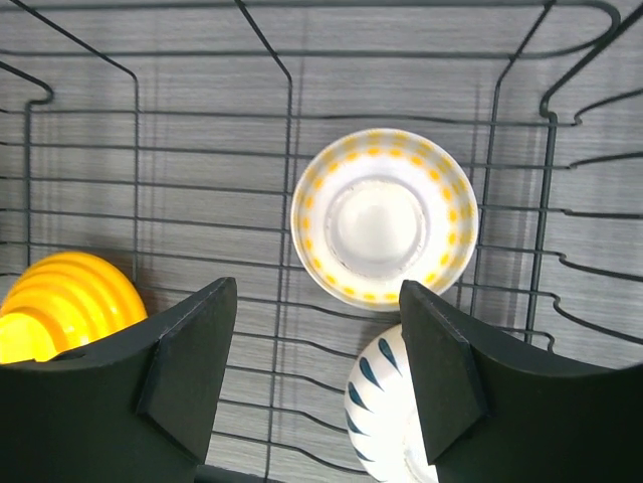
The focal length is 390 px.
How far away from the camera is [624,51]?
0.247m

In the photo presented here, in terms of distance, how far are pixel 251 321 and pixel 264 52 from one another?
0.664 ft

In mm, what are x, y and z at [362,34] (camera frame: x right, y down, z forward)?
(28, -145, 275)

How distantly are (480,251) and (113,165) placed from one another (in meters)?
0.292

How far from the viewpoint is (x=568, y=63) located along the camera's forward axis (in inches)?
9.98

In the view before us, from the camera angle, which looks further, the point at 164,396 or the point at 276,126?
the point at 276,126

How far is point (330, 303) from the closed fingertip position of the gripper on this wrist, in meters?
0.149

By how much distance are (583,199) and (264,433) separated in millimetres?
291

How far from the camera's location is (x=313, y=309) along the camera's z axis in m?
0.297

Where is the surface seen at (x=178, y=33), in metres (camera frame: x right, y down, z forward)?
(-0.111, -0.159, 0.299)

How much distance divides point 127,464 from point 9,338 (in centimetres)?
24.9

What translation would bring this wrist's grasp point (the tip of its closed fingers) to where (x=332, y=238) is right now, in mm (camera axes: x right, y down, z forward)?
(8, -19, 70)

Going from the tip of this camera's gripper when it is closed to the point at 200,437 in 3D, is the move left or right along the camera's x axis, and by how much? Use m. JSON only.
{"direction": "left", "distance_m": 0.031}

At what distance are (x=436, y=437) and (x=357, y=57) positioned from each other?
0.252m

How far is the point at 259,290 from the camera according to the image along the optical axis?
0.305 metres

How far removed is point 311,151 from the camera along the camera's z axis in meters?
0.289

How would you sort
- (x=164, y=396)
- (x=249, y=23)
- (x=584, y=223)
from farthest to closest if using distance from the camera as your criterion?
(x=249, y=23)
(x=584, y=223)
(x=164, y=396)

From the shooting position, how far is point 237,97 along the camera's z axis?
295 millimetres

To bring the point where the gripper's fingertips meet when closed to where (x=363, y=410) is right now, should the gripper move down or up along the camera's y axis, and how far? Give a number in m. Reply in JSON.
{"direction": "down", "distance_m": 0.078}

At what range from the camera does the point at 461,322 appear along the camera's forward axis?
0.322 ft

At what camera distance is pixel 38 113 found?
0.327m

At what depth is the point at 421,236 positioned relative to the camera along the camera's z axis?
206 millimetres

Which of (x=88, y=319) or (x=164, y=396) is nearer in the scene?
(x=164, y=396)

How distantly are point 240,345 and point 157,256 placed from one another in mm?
95

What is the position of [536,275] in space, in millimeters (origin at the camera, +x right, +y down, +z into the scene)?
(145, 23, 266)

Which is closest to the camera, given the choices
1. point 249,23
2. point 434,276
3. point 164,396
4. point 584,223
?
point 164,396
